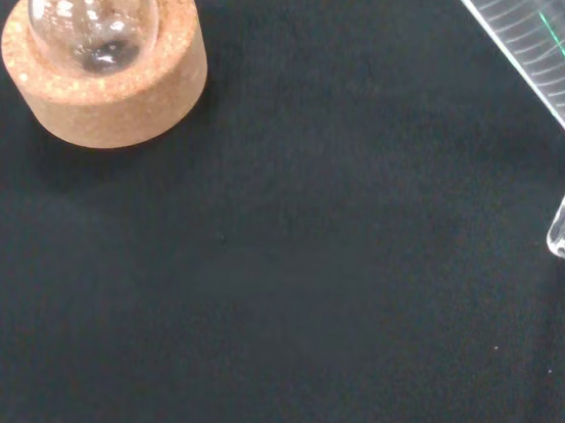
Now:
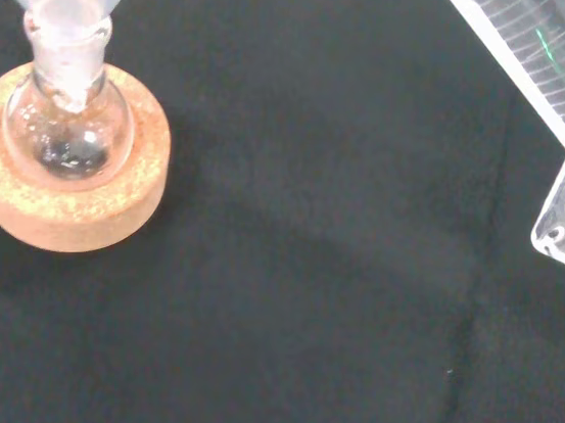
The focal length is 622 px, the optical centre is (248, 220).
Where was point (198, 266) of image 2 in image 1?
[249, 143]
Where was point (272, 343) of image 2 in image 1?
[336, 208]
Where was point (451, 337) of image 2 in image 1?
[555, 176]
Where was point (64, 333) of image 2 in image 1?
[118, 222]
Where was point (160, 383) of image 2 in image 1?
[218, 258]
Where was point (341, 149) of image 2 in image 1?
[400, 6]
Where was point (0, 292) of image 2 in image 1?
[55, 192]
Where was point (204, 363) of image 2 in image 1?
[263, 234]
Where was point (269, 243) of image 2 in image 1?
[324, 111]
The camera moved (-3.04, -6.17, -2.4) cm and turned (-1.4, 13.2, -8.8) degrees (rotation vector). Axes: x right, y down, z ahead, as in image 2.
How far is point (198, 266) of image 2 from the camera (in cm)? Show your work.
In image 1: (249, 143)
Lens distortion: small
Corrected for the turn = (249, 143) rotated by (1.4, -13.2, 8.8) degrees = (117, 115)
Parallax in y = 115 − 266 = -151 px
Pixels from centre = 115 − 220 = -105 px
Depth = (focal length × move down − pixels from centre × move ahead) ÷ parallax = (622 × (-6.17) − (-105) × (-2.4)) ÷ (-151) = (-3837.74 − 252) ÷ (-151) = -4089.74 ÷ (-151) = 27.1 cm
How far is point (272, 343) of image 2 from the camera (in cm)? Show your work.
In image 1: (336, 208)
Lens distortion: small
Corrected for the turn = (336, 208) rotated by (1.4, -13.2, 8.8) degrees = (195, 195)
Parallax in y = 195 − 343 = -148 px
Pixels from centre = 195 − 220 = -25 px
Depth = (focal length × move down − pixels from centre × move ahead) ÷ parallax = (622 × (-6.17) − (-25) × (-2.4)) ÷ (-148) = (-3837.74 − 60) ÷ (-148) = -3897.74 ÷ (-148) = 26.3 cm
